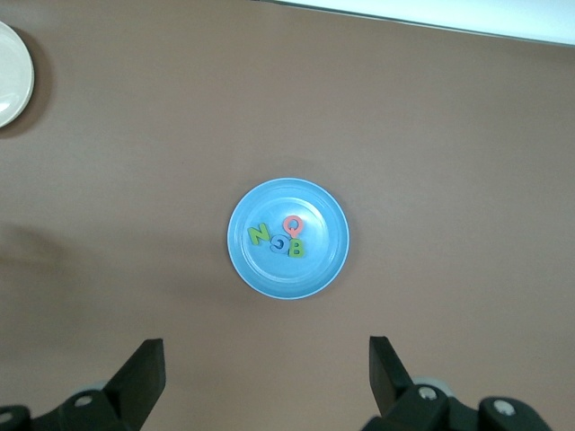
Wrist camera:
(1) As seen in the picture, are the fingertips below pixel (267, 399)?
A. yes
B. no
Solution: B.
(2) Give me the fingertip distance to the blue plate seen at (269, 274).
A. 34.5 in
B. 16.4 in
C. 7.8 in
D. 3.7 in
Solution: B.
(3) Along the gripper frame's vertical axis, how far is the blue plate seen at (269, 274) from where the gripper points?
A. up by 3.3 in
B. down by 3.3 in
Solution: B.
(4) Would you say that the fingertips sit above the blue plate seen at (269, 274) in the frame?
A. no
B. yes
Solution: A.
